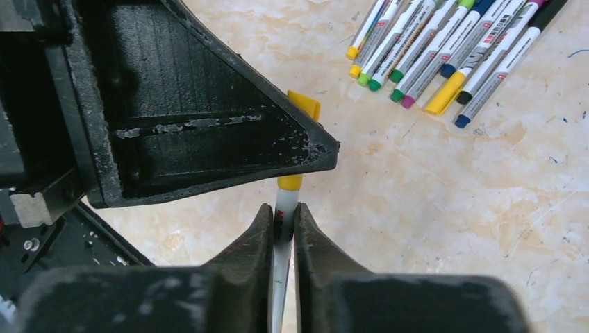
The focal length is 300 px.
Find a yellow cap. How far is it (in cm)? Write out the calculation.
Position in the image: (440, 102)
Edges: (431, 113), (463, 75)
Apparent size = √((463 - 431)² + (113 - 75)²) = 50 px
True size ≈ 4.2 cm
Depth = focal length × true size / apparent size = 300 × 4.2 / 50 = 25.2 cm
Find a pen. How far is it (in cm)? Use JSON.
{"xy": [497, 76], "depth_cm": 24.4}
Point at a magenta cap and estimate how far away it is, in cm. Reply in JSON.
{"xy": [408, 102], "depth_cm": 25.9}
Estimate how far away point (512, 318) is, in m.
0.032
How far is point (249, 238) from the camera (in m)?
0.098
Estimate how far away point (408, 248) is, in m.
0.249
